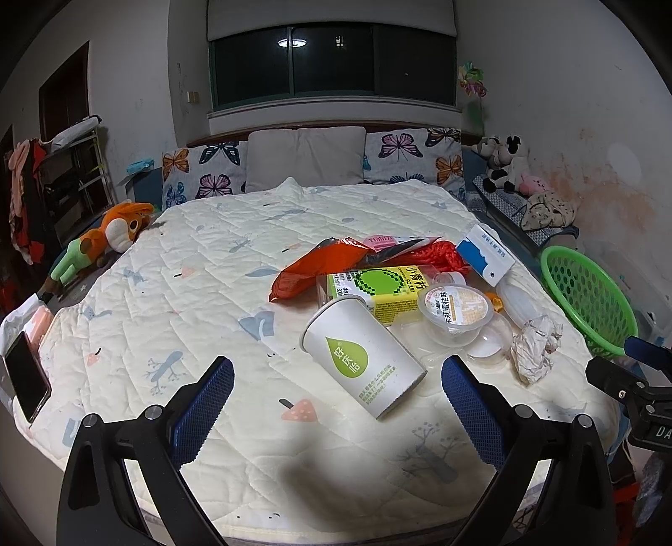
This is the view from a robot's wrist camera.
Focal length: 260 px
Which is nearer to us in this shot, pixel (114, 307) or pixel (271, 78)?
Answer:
pixel (114, 307)
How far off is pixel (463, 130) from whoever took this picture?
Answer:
approximately 1.61 m
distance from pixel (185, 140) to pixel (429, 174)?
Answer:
approximately 1.52 m
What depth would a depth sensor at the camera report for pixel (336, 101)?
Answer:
approximately 1.61 m
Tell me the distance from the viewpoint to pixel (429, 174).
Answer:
approximately 1.14 m
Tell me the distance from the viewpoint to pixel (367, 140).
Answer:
approximately 1.12 m
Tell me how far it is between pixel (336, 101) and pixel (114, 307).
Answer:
approximately 1.98 m
